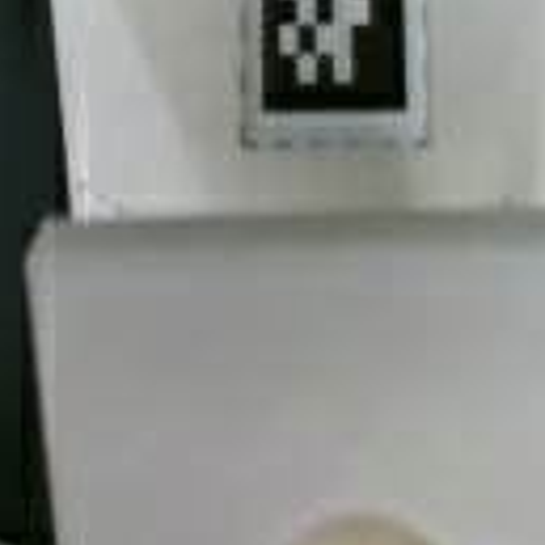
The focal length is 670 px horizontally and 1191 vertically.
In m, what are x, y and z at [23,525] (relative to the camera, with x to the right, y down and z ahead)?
(-0.051, 0.029, 0.138)

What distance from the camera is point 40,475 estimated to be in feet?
0.445

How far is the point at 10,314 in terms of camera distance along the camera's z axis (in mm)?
129

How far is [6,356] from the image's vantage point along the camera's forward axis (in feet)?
0.429

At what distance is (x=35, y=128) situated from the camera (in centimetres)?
12.1

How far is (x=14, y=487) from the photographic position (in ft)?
0.447

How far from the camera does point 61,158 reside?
0.402ft

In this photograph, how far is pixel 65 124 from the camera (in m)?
0.121

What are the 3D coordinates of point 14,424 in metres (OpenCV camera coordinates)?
(-0.051, 0.017, 0.133)

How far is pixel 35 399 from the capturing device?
0.133 meters

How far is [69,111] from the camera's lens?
0.394 ft
